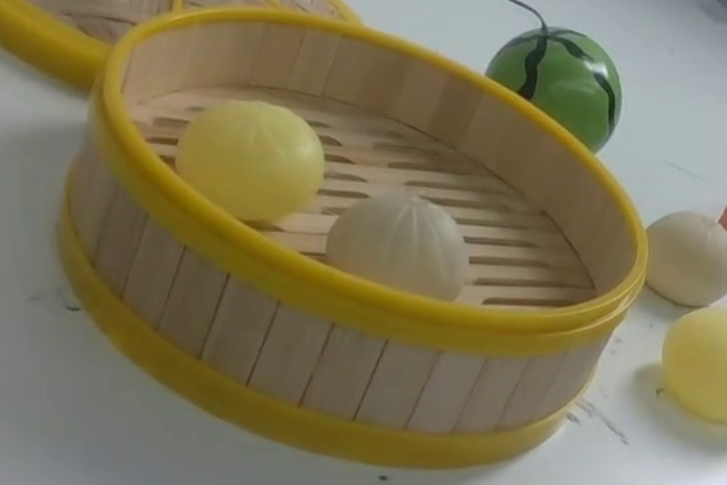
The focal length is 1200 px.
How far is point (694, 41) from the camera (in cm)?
101.0
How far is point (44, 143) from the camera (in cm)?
49.9
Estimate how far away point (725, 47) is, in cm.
104.0
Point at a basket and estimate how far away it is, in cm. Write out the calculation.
Location: (370, 375)
Edge pixels: (88, 133), (599, 352)
Apparent size = √((599 - 88)² + (352 - 133)²) = 556 px
True size ≈ 19.7 cm
Distance = focal length · true size / apparent size = 1200 · 19.7 / 556 = 42.5 cm
